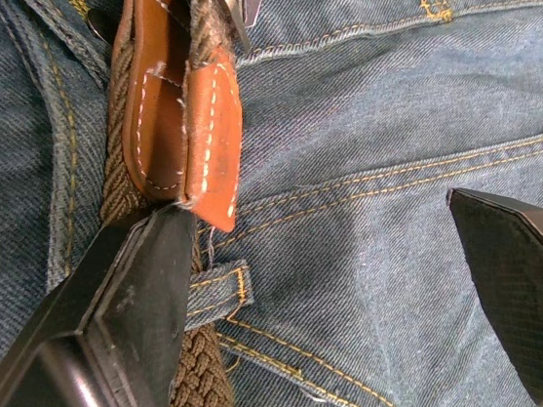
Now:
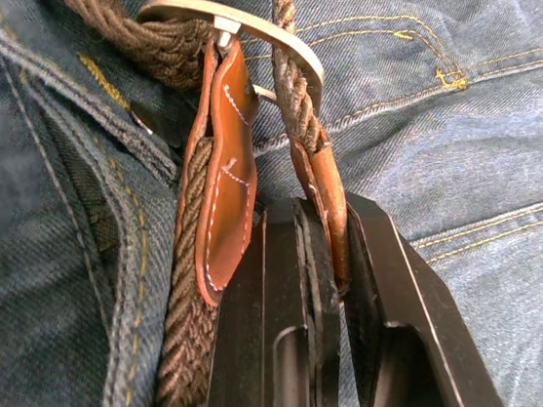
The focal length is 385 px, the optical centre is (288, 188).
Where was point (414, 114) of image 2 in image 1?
[397, 42]
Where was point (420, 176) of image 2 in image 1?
[398, 106]
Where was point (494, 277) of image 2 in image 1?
hidden
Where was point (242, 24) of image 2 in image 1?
out of view
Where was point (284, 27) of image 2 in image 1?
out of view
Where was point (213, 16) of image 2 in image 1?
out of view
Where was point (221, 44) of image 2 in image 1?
out of view
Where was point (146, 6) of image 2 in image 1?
out of view
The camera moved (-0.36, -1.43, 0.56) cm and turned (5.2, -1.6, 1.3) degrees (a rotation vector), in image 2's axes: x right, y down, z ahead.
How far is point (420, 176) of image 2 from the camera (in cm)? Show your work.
Same point in image 1: (398, 106)
Lens distortion: small
Corrected for the turn = (398, 106) rotated by (-5.2, 1.6, -1.3) degrees = (406, 139)
Parallax in y = 139 - 176 = -37 px
Pixels from centre = 139 - 188 = -49 px
Depth = (focal length · move down - pixels from centre · move ahead) / parallax = (385 · (-1.43) - (-49) · 0.56) / (-37) = (-550.55 - (-27.44)) / (-37) = -523.11 / (-37) = 14.1 cm
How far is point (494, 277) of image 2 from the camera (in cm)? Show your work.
Same point in image 1: hidden, so can't triangulate
Depth ≈ 14.6 cm
